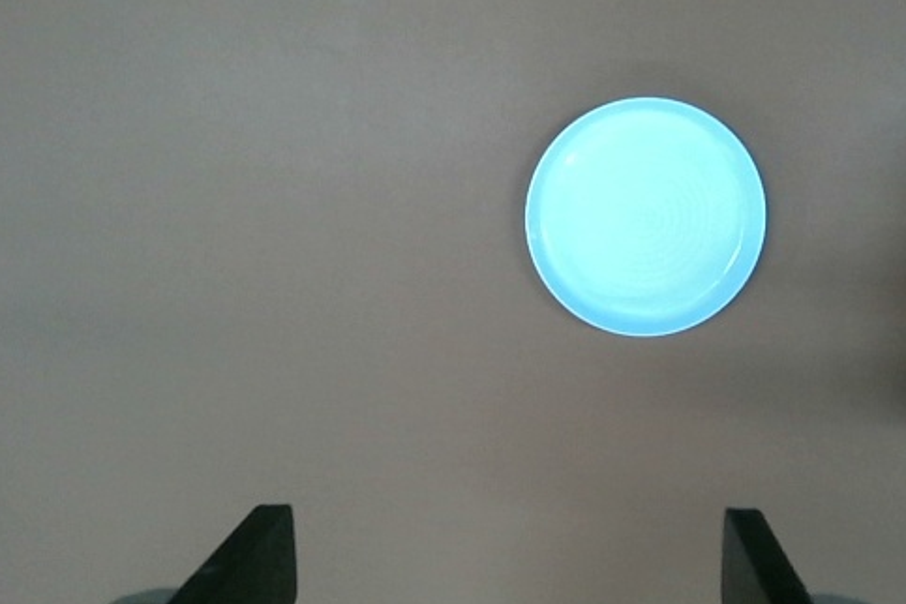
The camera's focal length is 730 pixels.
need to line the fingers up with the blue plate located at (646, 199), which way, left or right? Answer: right
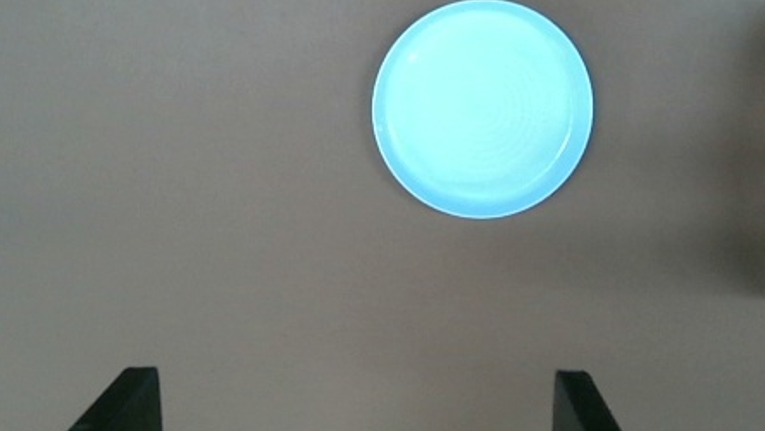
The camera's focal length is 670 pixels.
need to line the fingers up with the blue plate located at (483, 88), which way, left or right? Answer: right
